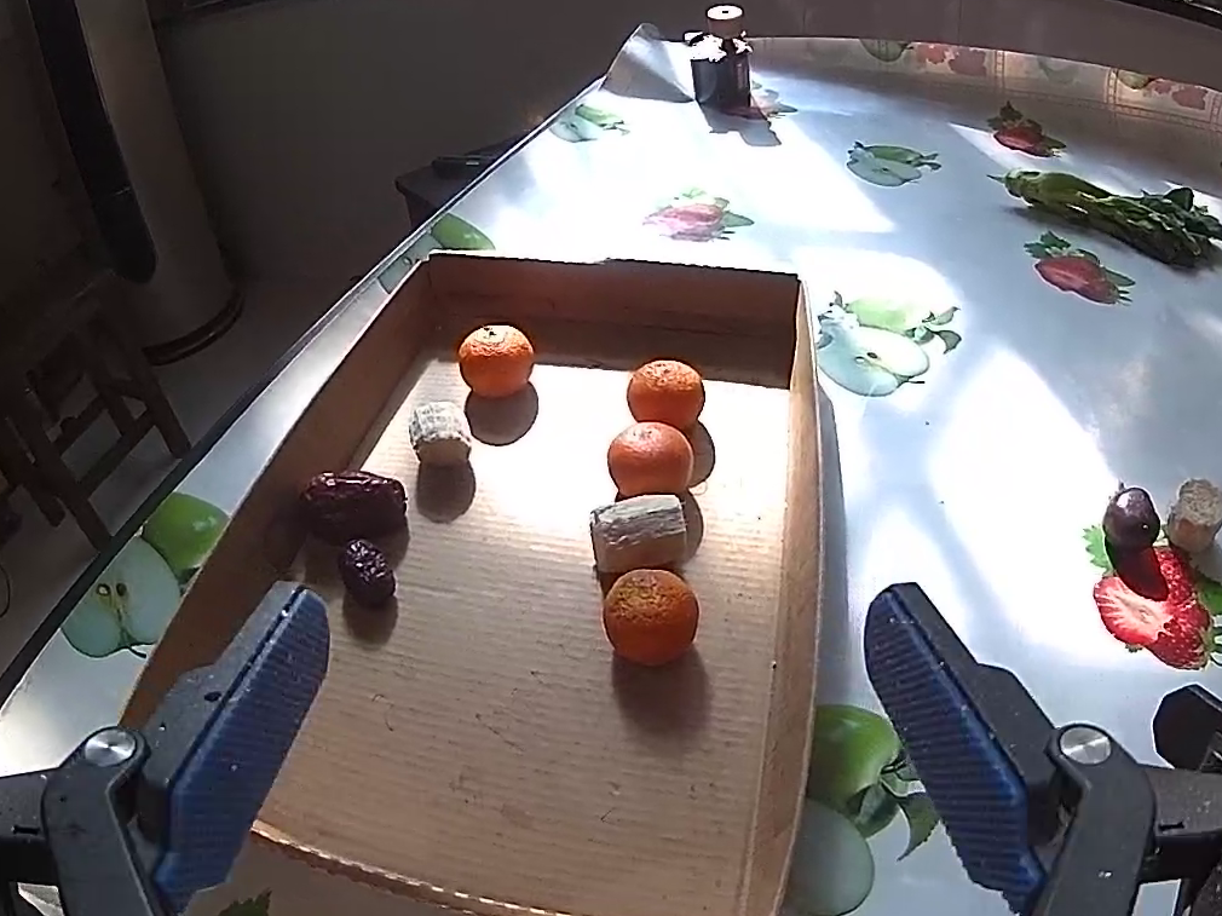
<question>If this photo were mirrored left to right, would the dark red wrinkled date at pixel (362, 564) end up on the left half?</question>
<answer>No</answer>
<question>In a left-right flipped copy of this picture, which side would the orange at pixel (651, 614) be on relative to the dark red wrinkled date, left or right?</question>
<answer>Left</answer>
